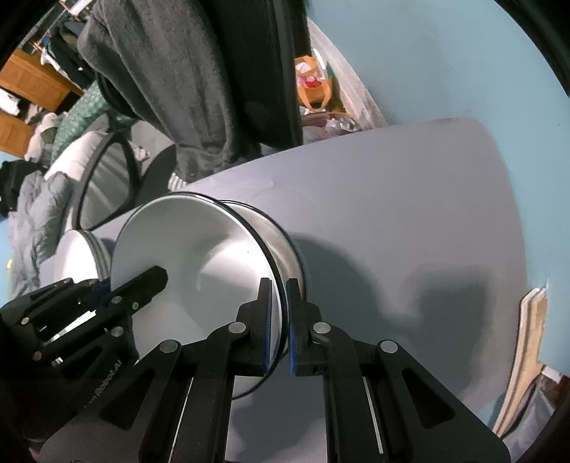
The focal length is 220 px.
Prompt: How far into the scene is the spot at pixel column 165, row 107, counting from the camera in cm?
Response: Around 29.6 centimeters

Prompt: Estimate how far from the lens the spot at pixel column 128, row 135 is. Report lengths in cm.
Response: Around 108.2 centimeters

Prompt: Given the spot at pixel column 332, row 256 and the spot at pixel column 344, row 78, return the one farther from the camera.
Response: The spot at pixel column 344, row 78

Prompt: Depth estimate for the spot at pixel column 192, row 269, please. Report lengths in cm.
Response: Around 15.9 centimeters

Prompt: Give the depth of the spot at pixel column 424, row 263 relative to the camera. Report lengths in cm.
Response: Around 17.1 centimeters

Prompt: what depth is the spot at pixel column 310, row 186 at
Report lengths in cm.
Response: Around 19.4 centimeters

